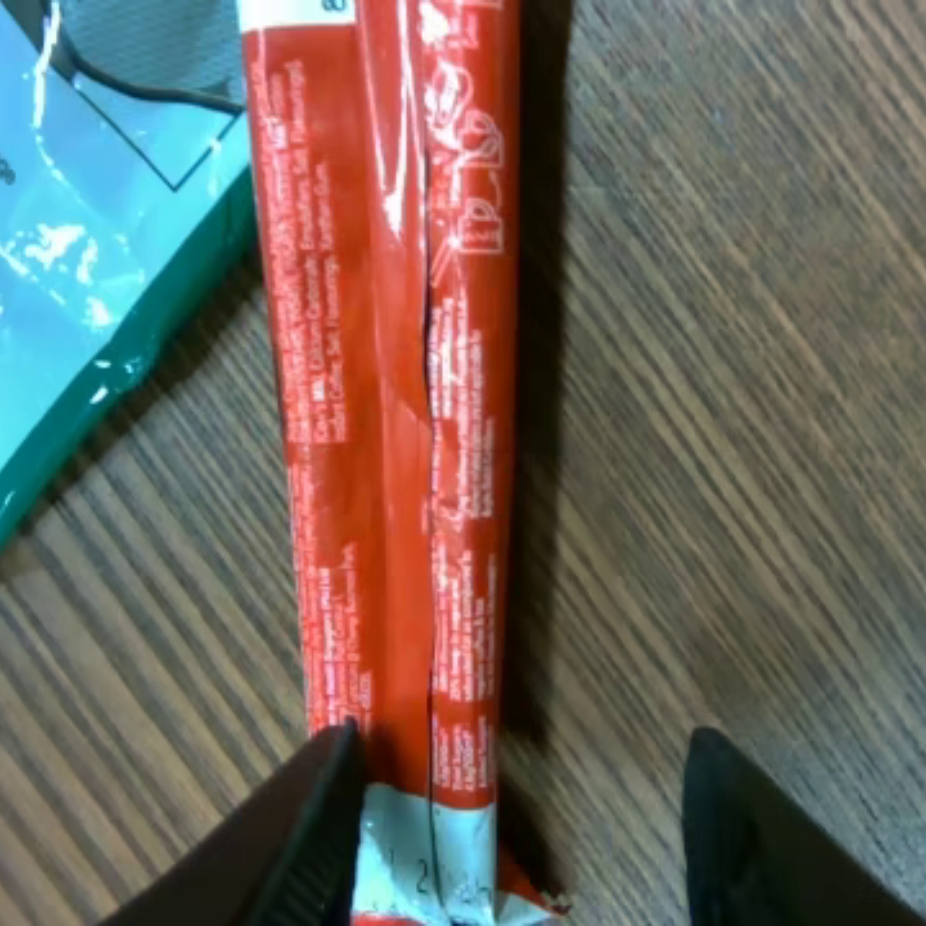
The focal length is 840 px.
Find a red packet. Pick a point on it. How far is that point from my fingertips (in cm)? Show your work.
Where the fingertips would meet: at (520, 766), depth: about 9.5 cm
Red packet: at (384, 75), depth: about 8.4 cm
Ahead = object depth - fingertip depth = 8.4 - 9.5 = -1.1 cm
Right of the fingertips: about -1.4 cm
Down from the fingertips: about -7.4 cm
Total distance = sqrt(ahead^2 + right^2 + down^2) = sqrt((-1.1)^2 + (-1.4)^2 + (-7.4)^2) = 7.6 cm
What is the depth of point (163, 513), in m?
0.116
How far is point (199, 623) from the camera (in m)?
0.118
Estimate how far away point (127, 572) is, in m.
0.119
